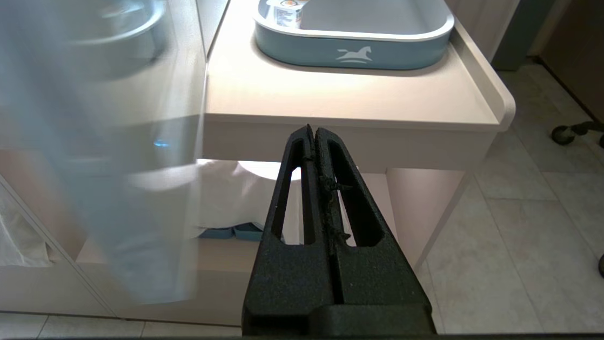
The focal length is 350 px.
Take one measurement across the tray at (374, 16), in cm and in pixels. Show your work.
True span ≈ 33.1 cm
Edges: (255, 12), (454, 20)
Apparent span = √((454 - 255)² + (20 - 12)²) = 199 px
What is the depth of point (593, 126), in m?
1.553
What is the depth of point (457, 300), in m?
1.221
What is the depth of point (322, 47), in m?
0.550
